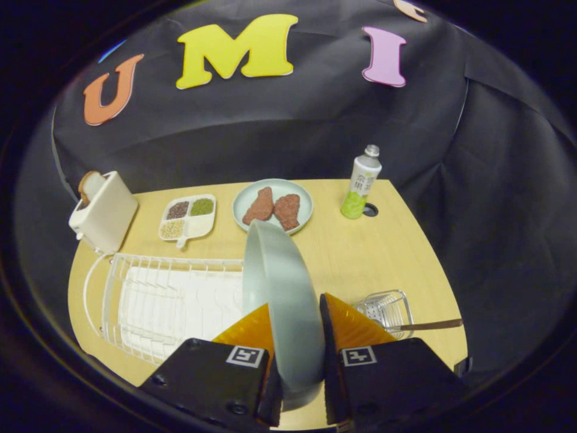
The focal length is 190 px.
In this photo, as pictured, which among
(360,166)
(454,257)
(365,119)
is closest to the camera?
(360,166)

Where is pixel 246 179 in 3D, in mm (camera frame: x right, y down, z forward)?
(-162, -162, 721)

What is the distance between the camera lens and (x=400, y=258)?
390 mm

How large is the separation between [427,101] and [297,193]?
26.78 inches

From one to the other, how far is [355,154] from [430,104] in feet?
1.422

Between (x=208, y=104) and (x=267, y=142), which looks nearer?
(x=208, y=104)

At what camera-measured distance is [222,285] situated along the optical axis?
1.152ft

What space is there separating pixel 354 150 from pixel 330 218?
0.366 meters

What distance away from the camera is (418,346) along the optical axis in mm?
48

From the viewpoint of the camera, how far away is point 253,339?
77 mm

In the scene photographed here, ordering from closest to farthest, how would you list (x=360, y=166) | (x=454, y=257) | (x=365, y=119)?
(x=360, y=166) → (x=365, y=119) → (x=454, y=257)

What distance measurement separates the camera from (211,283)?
354 millimetres

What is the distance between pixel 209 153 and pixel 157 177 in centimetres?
26.5

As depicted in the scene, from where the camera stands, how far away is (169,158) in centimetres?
58.8

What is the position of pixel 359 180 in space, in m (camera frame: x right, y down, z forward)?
(0.152, -0.090, 0.396)

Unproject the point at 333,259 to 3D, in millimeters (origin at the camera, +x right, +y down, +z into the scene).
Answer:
(97, 108, 407)

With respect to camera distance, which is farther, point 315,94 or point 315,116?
point 315,116

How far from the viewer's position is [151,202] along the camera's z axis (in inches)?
22.92

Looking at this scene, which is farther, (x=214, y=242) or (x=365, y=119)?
(x=365, y=119)

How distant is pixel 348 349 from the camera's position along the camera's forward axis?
60 mm

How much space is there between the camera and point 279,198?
54.8 centimetres

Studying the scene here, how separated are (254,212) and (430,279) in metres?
0.486

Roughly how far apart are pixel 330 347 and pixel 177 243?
473 mm
